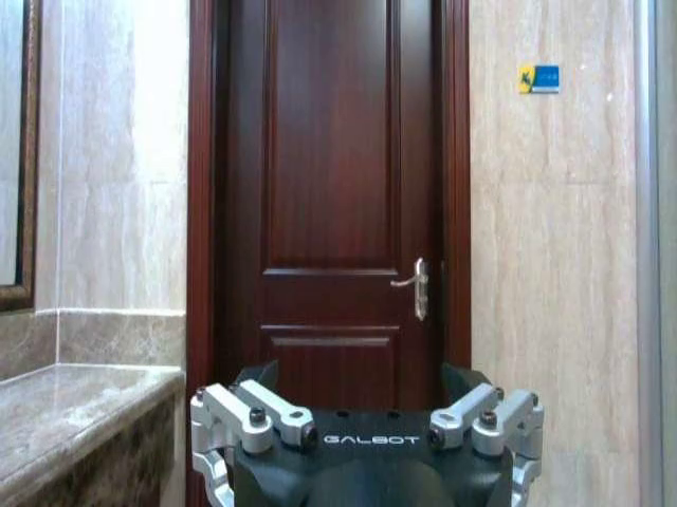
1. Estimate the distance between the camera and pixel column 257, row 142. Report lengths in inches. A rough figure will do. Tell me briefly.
Maybe 43 in.
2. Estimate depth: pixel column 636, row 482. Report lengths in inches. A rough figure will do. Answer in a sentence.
The depth is 38 in.
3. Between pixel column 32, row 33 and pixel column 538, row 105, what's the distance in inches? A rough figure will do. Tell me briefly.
About 57 in.
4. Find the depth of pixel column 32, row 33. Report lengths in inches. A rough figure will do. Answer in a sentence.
The depth is 37 in.
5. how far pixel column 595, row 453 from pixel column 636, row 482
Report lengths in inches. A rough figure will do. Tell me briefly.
5 in
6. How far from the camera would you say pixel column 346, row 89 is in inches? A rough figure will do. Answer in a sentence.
Its depth is about 44 in.
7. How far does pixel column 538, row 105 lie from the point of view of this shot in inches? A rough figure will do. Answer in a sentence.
It's 40 in away.
